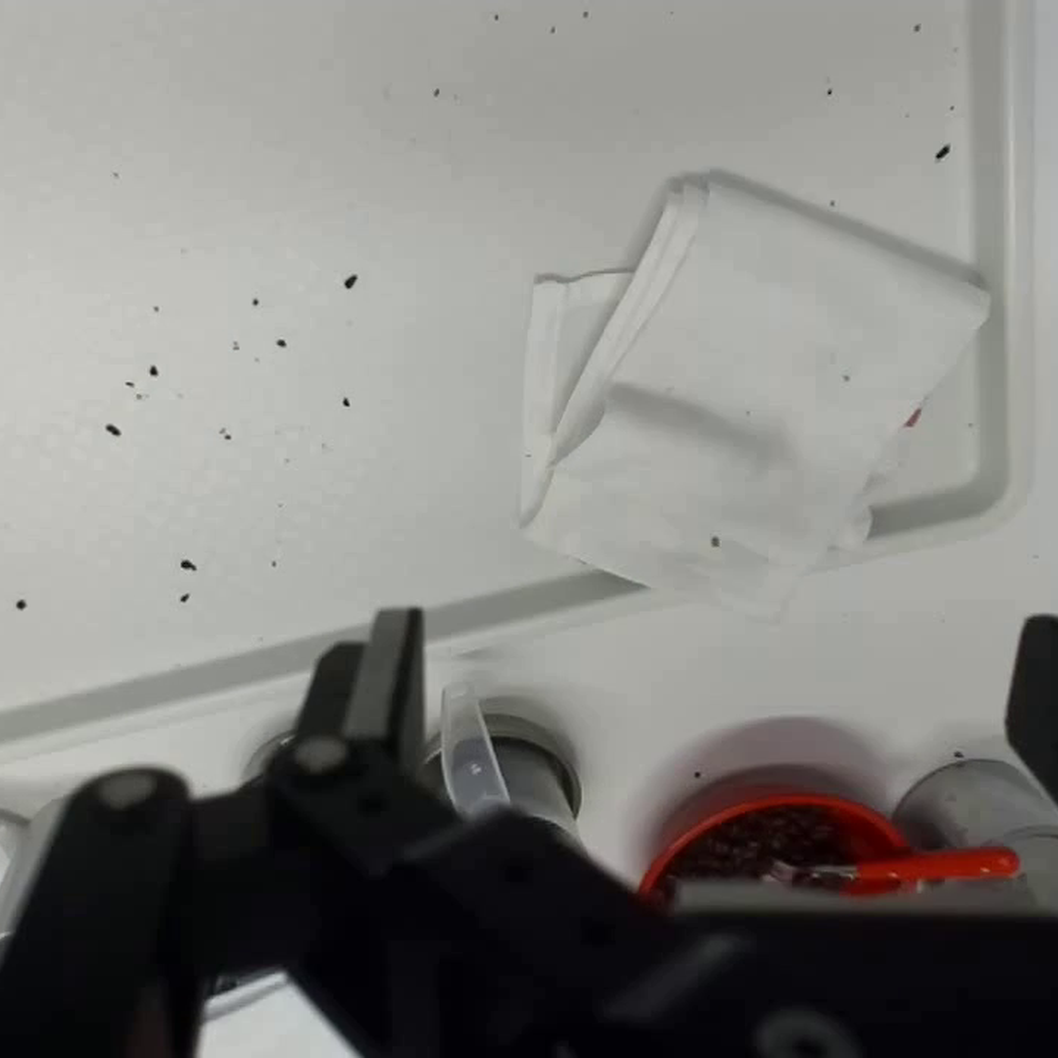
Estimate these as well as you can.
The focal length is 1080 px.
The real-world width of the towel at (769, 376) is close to 7.5 in.
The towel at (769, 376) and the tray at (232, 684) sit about 12.2 in from each other.
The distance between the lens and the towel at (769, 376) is 19.8 in.
